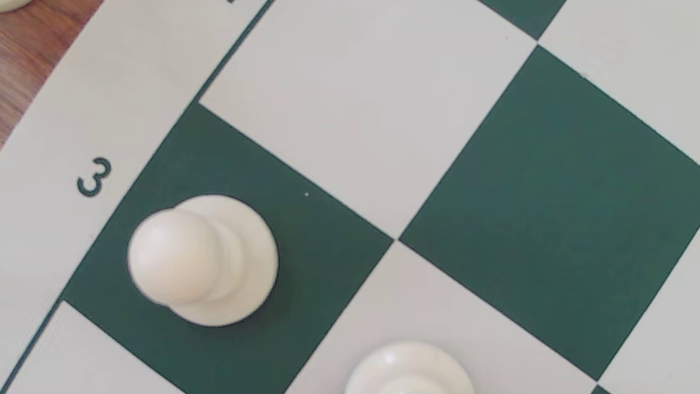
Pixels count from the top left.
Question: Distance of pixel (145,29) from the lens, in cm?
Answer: 13.4 centimetres.

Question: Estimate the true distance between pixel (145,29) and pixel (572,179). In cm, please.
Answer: 6.9 centimetres.

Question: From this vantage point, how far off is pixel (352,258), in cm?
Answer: 13.1 centimetres.

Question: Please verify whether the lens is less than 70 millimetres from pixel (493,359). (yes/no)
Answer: No.

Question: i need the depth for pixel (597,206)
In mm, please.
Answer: 130 millimetres.

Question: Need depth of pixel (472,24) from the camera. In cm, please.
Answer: 13.3 centimetres.

